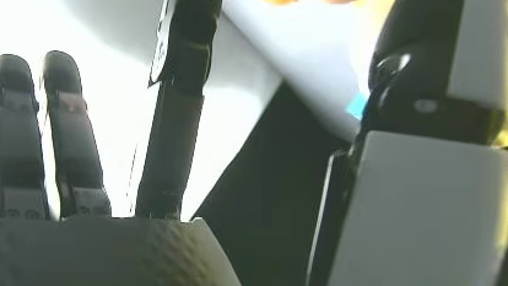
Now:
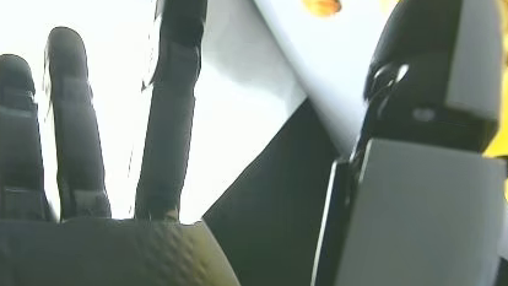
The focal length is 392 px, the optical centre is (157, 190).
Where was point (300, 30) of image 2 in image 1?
[260, 16]
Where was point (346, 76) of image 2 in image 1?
[323, 62]
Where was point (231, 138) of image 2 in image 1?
[203, 143]
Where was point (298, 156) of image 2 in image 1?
[284, 144]
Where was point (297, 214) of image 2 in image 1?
[291, 204]
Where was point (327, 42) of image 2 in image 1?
[293, 28]
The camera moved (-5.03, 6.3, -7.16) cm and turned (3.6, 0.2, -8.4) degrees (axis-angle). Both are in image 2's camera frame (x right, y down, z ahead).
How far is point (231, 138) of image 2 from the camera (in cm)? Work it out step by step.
Match in image 1: (203, 143)
Lens distortion: small
With the camera's turn undone = (203, 143) rotated by (-3.6, -0.2, 8.4) degrees = (206, 175)
Shift in y = 175 - 138 = 37 px
Pixels from centre = 175 - 190 = -15 px
Depth = (focal length * move down - pixels from centre * move ahead) / shift = (392 * 6.3 - (-15) * (-7.16)) / 37 = (2469.6 - 107.4) / 37 = 2362.2 / 37 = 63.8 cm
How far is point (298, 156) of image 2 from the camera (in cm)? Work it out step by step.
Match in image 1: (284, 144)
Lens distortion: small
With the camera's turn undone = (284, 144) rotated by (-3.6, -0.2, 8.4) degrees = (286, 188)
Shift in y = 188 - 156 = 32 px
Pixels from centre = 188 - 190 = -2 px
Depth = (focal length * move down - pixels from centre * move ahead) / shift = (392 * 6.3 - (-2) * (-7.16)) / 32 = (2469.6 - 14.32) / 32 = 2455.28 / 32 = 76.7 cm
